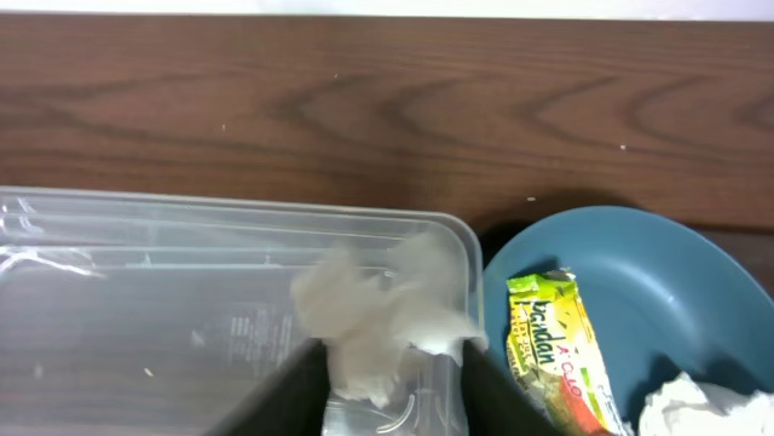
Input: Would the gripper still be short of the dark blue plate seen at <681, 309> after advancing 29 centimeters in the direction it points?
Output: No.
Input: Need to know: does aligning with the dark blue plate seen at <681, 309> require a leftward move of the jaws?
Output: No.
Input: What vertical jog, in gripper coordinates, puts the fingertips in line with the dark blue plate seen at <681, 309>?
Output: 10.0 centimeters down.
